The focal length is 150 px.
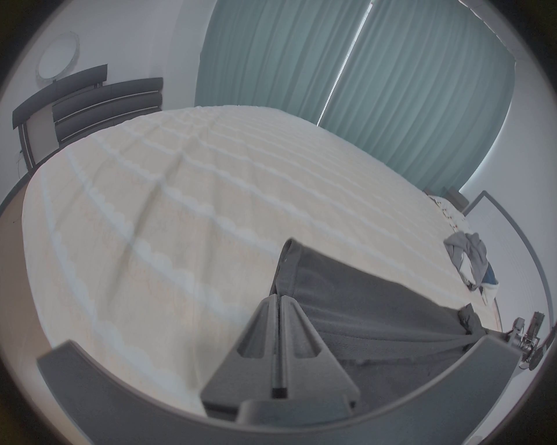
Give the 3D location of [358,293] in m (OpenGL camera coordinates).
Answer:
(0.092, -0.081, -0.151)

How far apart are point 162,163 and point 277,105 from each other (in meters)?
1.51

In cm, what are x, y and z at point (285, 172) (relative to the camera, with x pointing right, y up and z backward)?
(1.5, 9.8, -28.7)

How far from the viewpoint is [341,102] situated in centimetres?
102.6

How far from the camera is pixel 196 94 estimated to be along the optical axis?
4.831 feet

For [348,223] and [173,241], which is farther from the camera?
[348,223]

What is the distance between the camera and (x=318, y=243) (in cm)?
19.2

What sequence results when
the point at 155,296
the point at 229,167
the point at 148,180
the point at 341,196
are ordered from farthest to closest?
the point at 341,196 > the point at 229,167 > the point at 148,180 > the point at 155,296

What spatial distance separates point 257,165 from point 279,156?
88 mm

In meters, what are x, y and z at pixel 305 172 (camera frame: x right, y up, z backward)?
(0.059, 0.110, -0.316)

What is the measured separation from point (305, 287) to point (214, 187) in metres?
0.17

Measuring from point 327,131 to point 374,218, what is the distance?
86.1cm

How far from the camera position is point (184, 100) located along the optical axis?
1.44m

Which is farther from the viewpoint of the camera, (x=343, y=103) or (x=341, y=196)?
(x=343, y=103)

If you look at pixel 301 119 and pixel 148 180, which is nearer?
pixel 148 180

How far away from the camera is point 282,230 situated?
0.19 meters

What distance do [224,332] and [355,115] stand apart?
5.105 ft

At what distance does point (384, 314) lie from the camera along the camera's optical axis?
14.2 cm

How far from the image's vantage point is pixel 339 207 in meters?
0.27

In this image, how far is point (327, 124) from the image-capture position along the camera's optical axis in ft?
3.91

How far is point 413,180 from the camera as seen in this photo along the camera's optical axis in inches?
42.46

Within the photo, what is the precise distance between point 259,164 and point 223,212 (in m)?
0.15

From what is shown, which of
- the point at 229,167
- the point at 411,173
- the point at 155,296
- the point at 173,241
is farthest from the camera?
the point at 411,173
